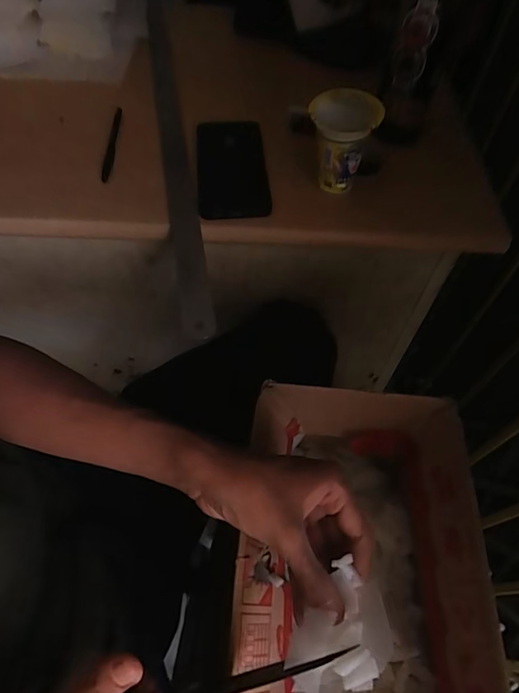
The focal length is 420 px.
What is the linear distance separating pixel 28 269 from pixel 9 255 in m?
0.031

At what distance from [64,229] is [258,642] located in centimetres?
42.3

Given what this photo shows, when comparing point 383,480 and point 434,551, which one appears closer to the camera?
point 434,551

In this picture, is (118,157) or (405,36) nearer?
(405,36)

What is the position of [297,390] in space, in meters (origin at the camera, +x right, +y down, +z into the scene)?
(0.034, 0.039, 0.379)

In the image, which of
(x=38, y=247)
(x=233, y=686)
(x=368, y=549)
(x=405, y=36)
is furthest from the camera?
(x=38, y=247)

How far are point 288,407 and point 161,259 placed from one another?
0.794 ft

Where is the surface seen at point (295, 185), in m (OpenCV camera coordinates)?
(0.042, -0.189, 0.495)

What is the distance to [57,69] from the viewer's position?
0.584 m

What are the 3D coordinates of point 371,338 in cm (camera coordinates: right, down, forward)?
(16.4, -1.1, 62.1)

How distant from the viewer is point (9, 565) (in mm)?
271

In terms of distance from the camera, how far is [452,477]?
0.352 meters

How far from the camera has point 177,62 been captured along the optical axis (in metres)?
0.748

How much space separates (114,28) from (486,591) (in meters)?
0.770

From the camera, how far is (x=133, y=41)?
0.595 m

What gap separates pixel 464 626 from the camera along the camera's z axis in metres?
0.305

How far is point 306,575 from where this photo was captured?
0.257 m

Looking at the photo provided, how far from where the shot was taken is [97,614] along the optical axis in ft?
1.235

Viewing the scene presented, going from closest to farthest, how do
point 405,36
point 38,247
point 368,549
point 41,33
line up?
point 368,549 < point 405,36 < point 38,247 < point 41,33

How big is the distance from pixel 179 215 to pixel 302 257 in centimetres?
14.7

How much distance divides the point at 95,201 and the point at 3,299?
229mm

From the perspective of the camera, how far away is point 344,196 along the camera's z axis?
1.558 ft
